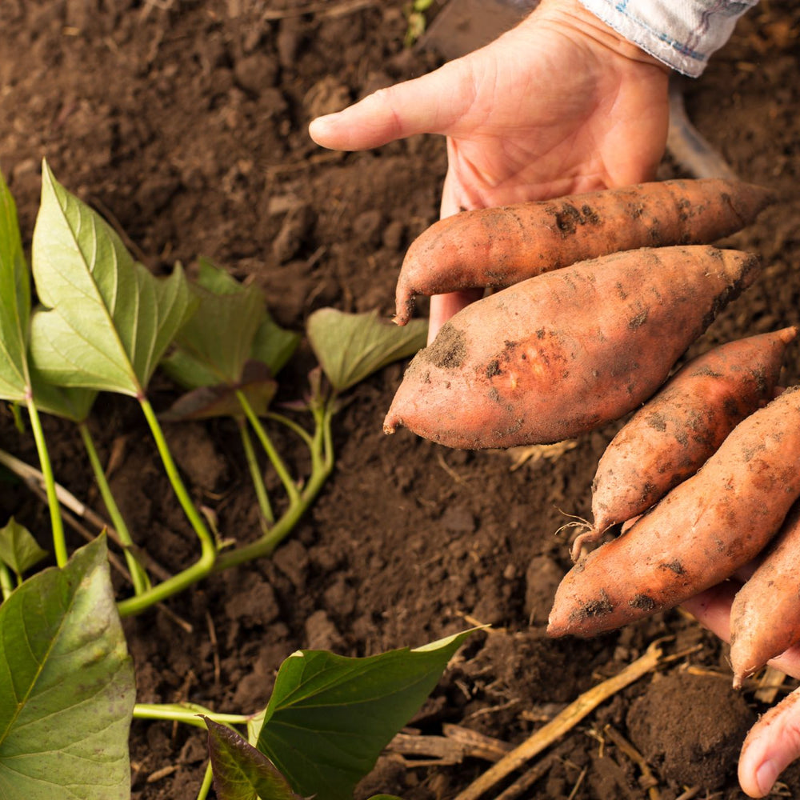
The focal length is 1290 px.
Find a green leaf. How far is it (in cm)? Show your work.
Location: (98, 300)
Edges: (43, 166), (139, 394)
Size in pixels = √((139 − 43)² + (394 − 166)²) = 247 px
Physical size ≈ 10.8 cm
Depth = focal length × physical size / size in pixels = 1290 × 10.8 / 247 = 56.4 cm
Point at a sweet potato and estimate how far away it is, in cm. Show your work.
Location: (570, 233)
Edges: (401, 268), (769, 191)
Size in pixels = √((769 − 401)² + (268 − 191)²) = 376 px
Physical size ≈ 15.4 cm
Depth = focal length × physical size / size in pixels = 1290 × 15.4 / 376 = 52.8 cm
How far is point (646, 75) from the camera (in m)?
0.571
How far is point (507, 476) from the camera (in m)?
0.604
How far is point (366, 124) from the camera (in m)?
0.504
